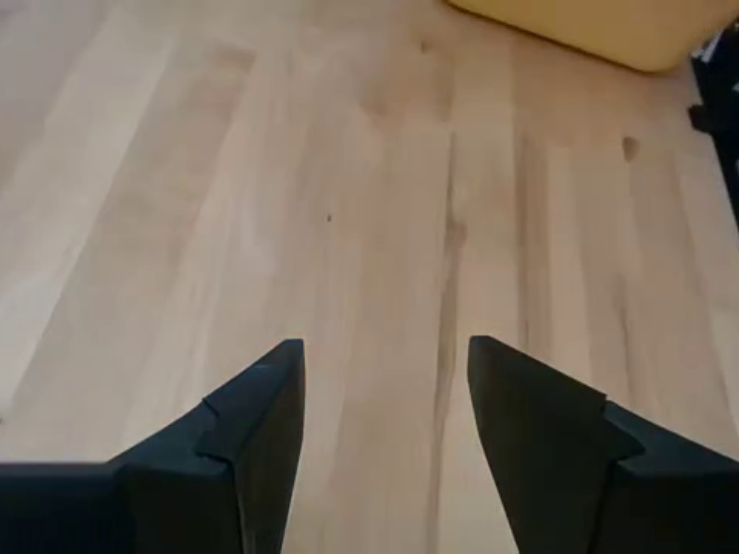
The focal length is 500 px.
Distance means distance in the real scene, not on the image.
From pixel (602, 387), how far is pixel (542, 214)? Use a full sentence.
In the real scene, pixel (602, 387) and pixel (542, 214) are separated by 0.114 m, point to point.
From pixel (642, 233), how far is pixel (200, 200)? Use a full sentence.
In the real scene, pixel (642, 233) and pixel (200, 200) are separated by 0.291 m, point to point.
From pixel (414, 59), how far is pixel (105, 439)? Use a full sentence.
In the real scene, pixel (414, 59) and pixel (105, 439) are separated by 0.316 m, point to point.
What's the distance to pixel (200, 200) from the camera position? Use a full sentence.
Measured from the camera, pixel (200, 200) is 0.264 m away.
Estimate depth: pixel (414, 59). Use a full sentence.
Pixel (414, 59) sits 0.368 m from the camera.
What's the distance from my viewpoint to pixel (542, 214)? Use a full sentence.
From the lens, pixel (542, 214) is about 0.333 m away.
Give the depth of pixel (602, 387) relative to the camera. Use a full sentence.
From the lens, pixel (602, 387) is about 0.286 m away.
